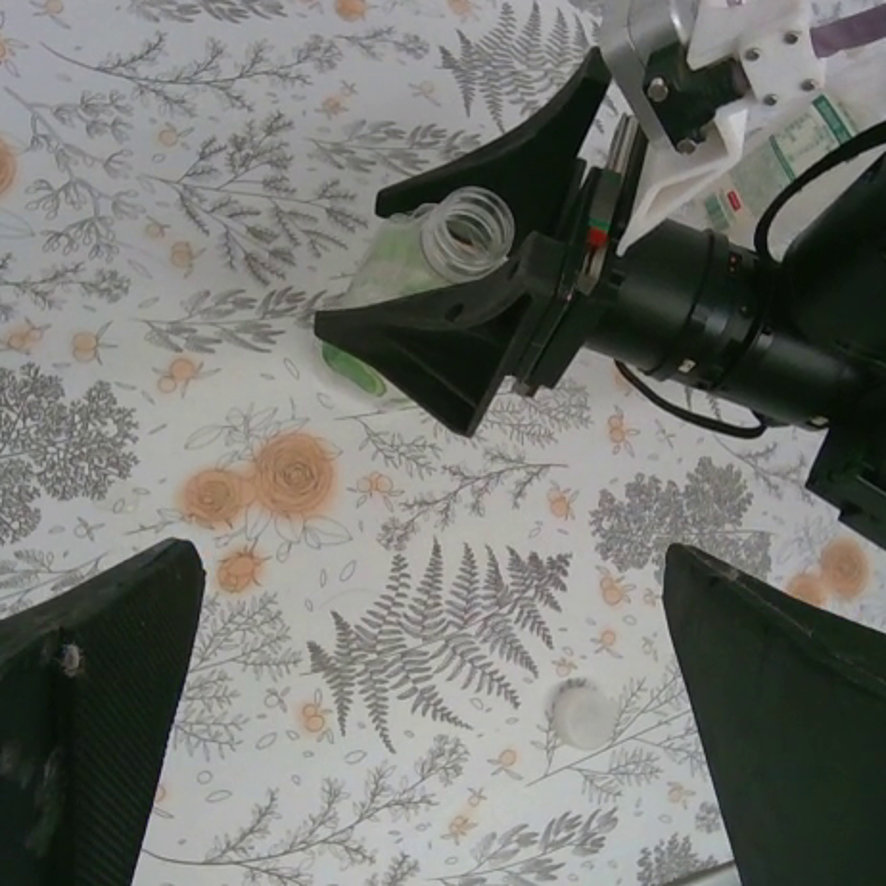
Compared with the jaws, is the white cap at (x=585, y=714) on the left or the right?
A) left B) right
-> B
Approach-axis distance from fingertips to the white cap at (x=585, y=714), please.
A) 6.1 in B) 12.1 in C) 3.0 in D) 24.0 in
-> C
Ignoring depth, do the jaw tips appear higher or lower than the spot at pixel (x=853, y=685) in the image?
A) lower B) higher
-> B
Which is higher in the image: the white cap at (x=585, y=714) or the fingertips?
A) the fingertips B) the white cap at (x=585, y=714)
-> A
